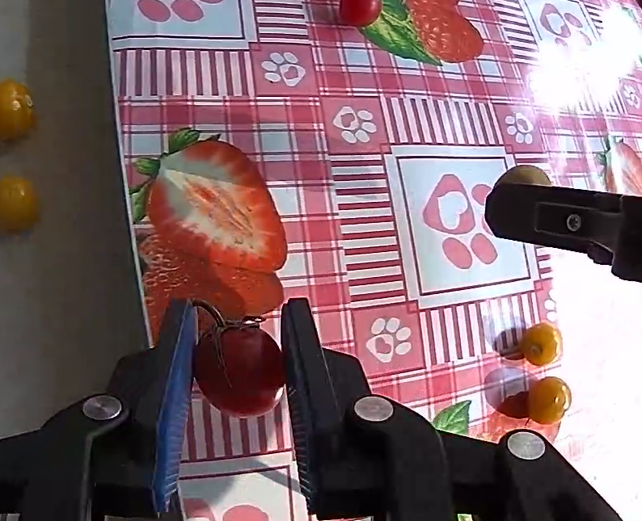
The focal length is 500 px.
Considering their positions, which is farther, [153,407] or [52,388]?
[52,388]

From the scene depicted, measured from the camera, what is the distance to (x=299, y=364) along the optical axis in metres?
0.10

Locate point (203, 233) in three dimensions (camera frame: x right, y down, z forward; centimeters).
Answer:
(-4.5, -1.0, 18.7)

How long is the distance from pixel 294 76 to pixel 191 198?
0.244 ft

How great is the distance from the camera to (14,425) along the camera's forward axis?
0.482 ft

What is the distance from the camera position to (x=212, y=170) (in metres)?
0.19

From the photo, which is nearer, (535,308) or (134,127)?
(134,127)

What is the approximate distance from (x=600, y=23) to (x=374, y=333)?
29.1 centimetres

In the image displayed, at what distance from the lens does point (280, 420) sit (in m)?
0.18

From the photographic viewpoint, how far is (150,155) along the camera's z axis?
0.19m

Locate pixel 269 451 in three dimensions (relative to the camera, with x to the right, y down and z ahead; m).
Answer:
(-0.017, 0.073, 0.179)

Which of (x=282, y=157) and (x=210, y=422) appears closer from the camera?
(x=210, y=422)

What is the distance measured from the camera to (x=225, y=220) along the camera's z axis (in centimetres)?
19.0

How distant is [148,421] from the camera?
0.259ft

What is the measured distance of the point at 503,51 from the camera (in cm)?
25.7

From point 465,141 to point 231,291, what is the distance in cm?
13.4

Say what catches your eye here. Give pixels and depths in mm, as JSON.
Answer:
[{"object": "red cherry tomato", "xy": [241, 369], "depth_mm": 117}]

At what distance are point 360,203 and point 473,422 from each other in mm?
109
